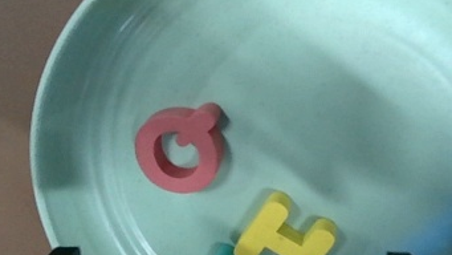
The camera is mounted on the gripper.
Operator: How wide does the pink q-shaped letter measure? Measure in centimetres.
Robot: 3.3 cm.
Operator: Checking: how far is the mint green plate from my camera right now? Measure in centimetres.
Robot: 17.7 cm.
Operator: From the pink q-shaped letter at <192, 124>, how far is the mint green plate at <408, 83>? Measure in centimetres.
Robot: 7.7 cm.
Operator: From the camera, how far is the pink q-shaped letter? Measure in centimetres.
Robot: 18.2 cm.
